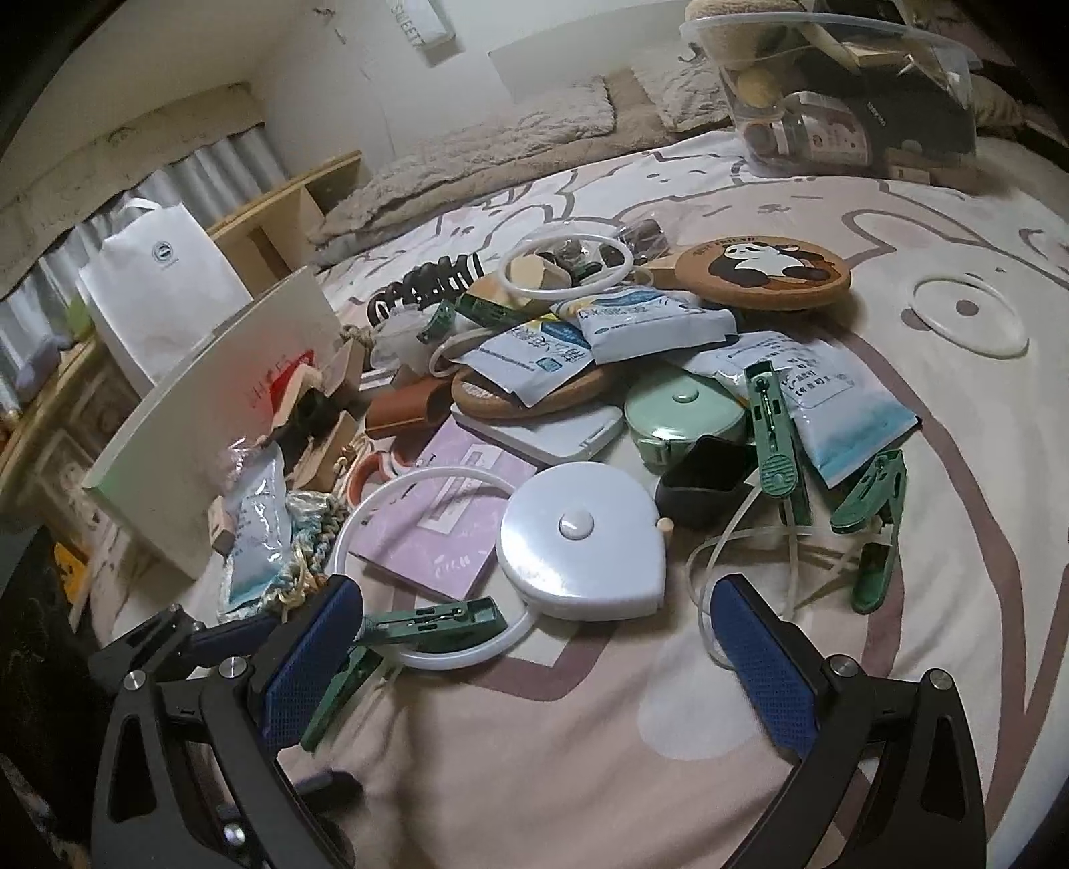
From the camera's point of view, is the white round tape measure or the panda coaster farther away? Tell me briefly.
Farther: the panda coaster
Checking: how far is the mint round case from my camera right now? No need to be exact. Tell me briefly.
Approximately 14 cm.
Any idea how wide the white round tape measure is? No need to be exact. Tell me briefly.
Around 5 cm across.
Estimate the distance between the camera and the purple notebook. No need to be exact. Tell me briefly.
It's about 16 cm away.
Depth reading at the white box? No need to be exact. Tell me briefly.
About 27 cm.
